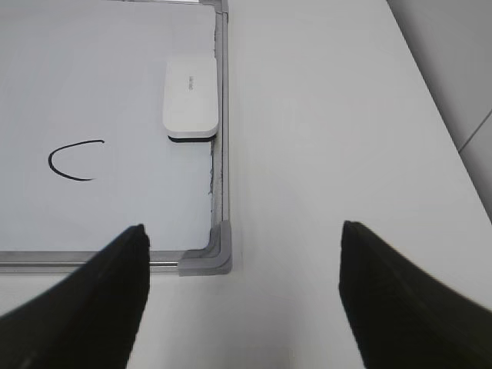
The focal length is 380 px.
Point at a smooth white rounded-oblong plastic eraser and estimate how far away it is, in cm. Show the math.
Location: (190, 111)
Edge pixels: (164, 96), (217, 96)
Size in the image = 217 - 164 = 53 px
True size: about 6.1 cm
Distance = focal length * true size / size in the image = 380 * 6.1 / 53 = 43.7 cm
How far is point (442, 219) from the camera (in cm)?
39.2
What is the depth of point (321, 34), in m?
0.575
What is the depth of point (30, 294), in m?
0.322
